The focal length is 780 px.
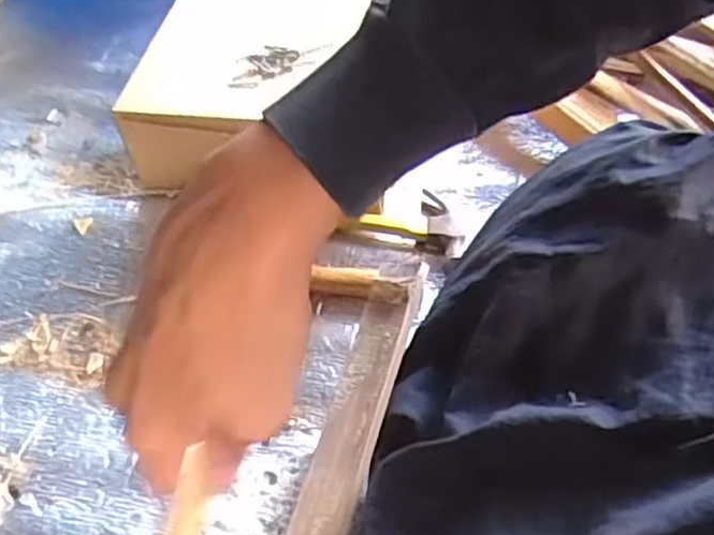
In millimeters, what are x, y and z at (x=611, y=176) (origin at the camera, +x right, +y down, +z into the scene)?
(162, -58, 502)

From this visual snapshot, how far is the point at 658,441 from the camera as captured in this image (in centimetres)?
41.5

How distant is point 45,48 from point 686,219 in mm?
757

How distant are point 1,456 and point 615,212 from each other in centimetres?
49.4

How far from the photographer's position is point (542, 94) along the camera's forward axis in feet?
0.99

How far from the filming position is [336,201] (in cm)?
28.7

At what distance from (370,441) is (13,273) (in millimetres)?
424

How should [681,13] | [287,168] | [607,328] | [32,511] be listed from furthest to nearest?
[32,511] → [607,328] → [681,13] → [287,168]

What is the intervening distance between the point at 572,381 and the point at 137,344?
263 mm

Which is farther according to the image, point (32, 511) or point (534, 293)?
point (32, 511)

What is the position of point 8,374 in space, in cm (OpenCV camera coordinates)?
(-30.2, 9.3, 66.0)

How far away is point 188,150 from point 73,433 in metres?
0.28

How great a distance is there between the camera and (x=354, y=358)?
52.5 centimetres

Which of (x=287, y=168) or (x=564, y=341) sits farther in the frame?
(x=564, y=341)

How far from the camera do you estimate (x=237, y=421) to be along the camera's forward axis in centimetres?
29.8

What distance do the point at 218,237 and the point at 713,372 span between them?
296 millimetres

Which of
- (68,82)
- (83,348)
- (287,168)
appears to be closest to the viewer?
(287,168)

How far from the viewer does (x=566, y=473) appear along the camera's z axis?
42.0cm

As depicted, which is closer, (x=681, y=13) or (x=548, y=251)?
(x=681, y=13)

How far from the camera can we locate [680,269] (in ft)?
1.52

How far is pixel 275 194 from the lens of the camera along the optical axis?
0.917ft

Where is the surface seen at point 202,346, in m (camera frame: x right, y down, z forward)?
(-0.058, 0.030, 0.287)

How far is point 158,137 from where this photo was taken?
72.0 cm
